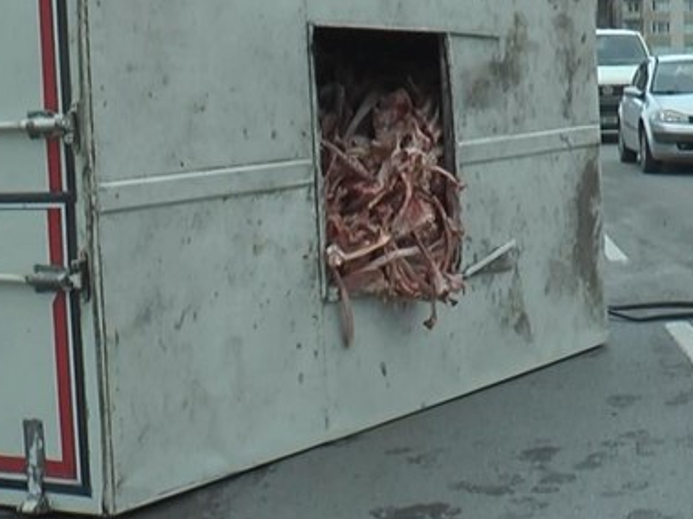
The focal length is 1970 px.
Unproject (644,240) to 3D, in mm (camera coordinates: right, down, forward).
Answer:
(2526, -163, 16597)

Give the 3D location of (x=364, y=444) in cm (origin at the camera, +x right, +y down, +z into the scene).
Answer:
(8, 81, 861)

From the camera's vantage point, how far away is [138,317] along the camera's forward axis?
7.44 m

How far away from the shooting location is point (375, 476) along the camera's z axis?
7.97 m

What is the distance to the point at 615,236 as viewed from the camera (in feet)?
55.6

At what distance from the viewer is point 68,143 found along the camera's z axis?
23.5 feet

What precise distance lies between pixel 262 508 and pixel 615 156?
2278 cm

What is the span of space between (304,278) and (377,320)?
0.62 m

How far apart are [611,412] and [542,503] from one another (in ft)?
5.99

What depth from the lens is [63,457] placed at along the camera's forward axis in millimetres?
7383

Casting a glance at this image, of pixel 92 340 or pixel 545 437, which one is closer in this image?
pixel 92 340

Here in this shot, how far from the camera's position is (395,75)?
1010 cm

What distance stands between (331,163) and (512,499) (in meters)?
2.24

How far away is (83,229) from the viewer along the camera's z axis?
722cm

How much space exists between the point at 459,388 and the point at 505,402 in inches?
10.1

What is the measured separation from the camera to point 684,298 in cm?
1276

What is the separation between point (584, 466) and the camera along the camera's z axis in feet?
26.0

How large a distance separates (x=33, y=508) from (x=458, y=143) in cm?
314

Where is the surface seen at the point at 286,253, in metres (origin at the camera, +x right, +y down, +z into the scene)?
(-0.26, -0.03, 8.35)

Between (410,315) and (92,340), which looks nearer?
(92,340)
